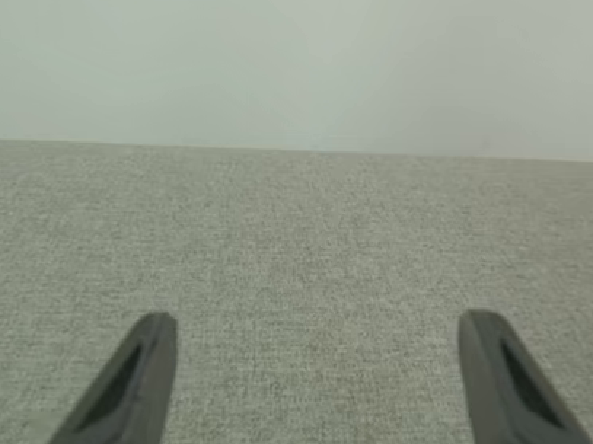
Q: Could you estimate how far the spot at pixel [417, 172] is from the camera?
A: 324 millimeters
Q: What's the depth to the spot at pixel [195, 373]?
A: 177 millimeters
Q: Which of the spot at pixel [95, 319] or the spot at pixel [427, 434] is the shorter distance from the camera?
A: the spot at pixel [427, 434]
